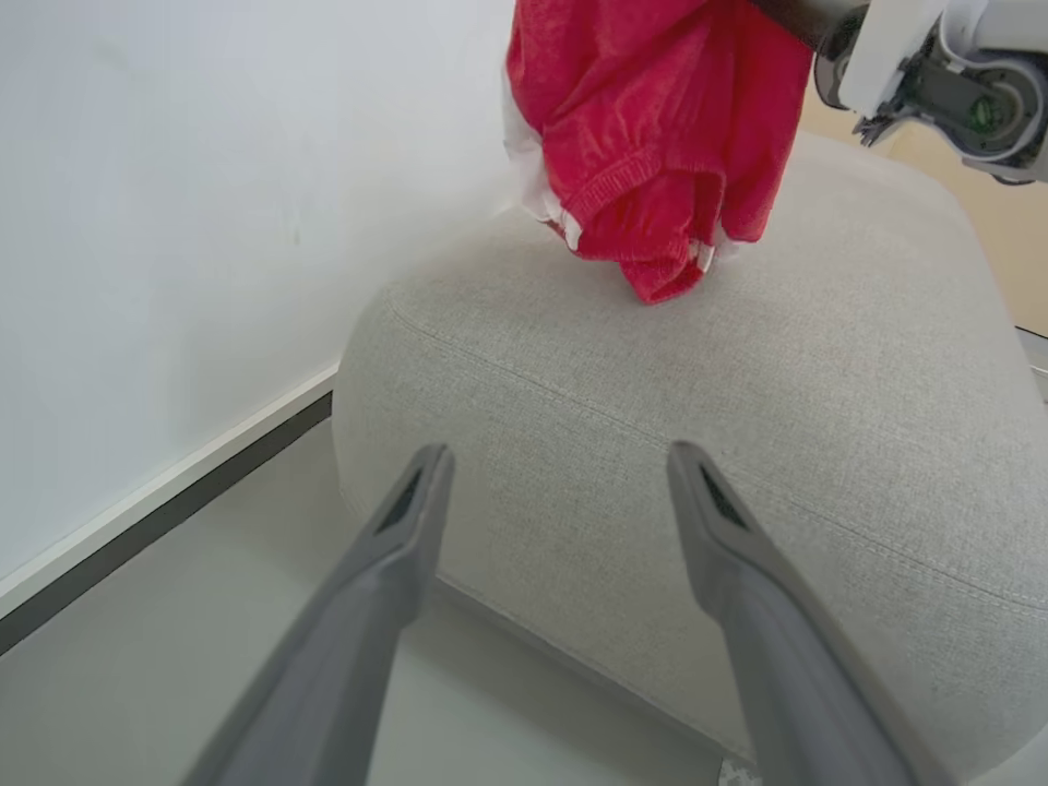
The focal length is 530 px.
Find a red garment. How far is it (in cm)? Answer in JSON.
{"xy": [656, 83], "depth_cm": 30.8}
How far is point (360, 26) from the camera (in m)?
0.529
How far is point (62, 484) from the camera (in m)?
0.452
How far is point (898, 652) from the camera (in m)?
0.303
